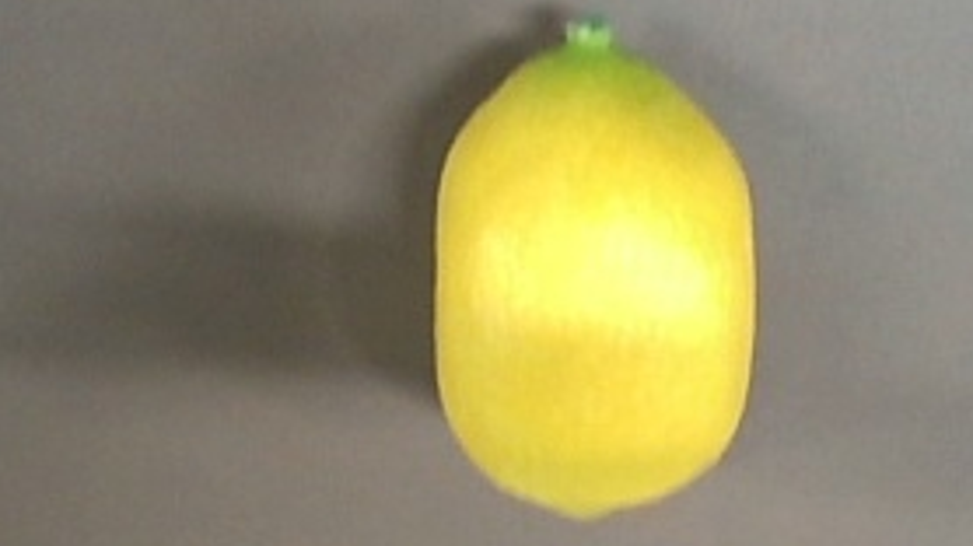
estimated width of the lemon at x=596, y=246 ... 54 millimetres
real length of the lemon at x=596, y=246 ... 88 millimetres
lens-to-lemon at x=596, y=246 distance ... 217 millimetres
